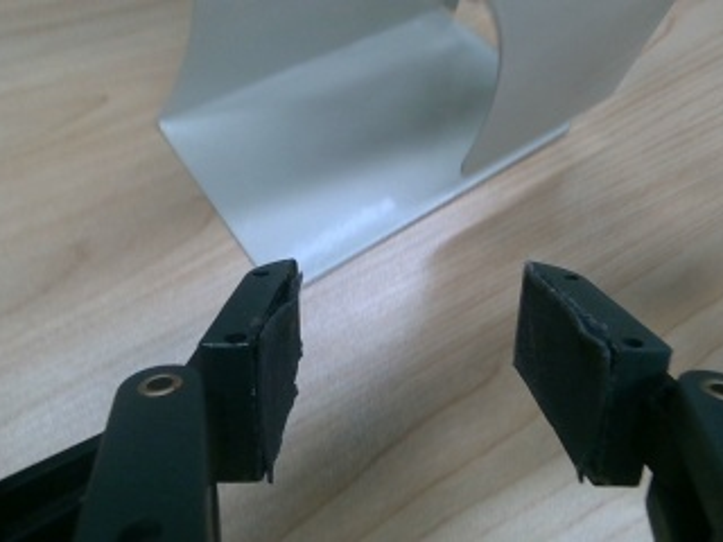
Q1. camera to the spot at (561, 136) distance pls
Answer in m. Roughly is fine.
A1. 0.19 m from the camera.

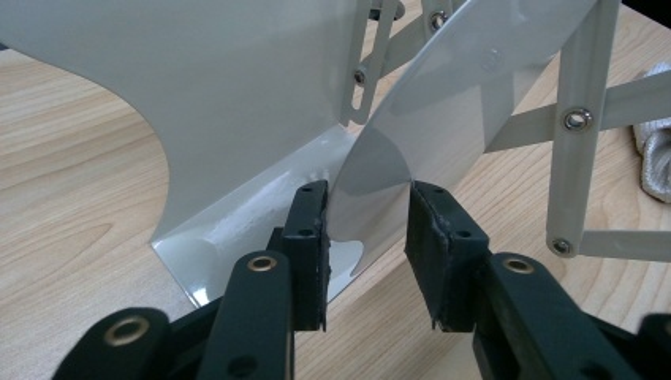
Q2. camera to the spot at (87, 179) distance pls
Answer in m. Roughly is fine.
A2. 0.20 m from the camera.

